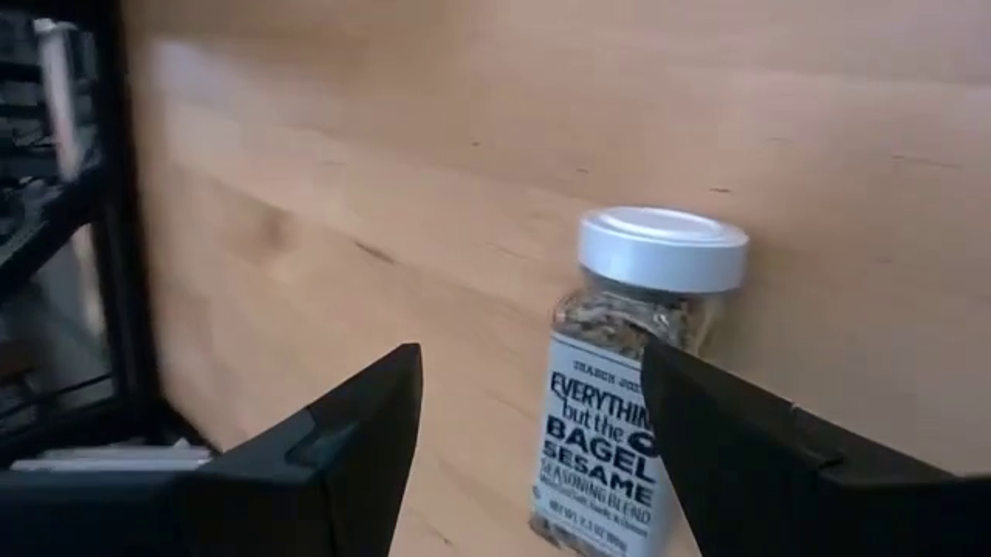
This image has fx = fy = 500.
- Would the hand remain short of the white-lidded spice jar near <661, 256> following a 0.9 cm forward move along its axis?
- yes
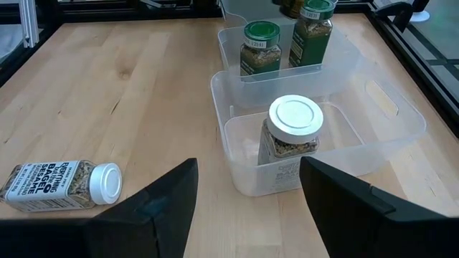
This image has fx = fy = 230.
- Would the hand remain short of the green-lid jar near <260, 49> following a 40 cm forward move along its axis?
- no
